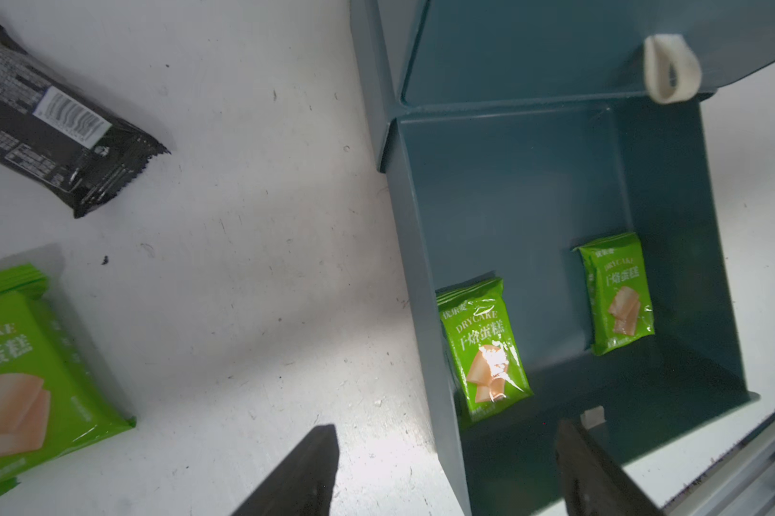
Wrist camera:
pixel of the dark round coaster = Not in frame.
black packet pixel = (42, 113)
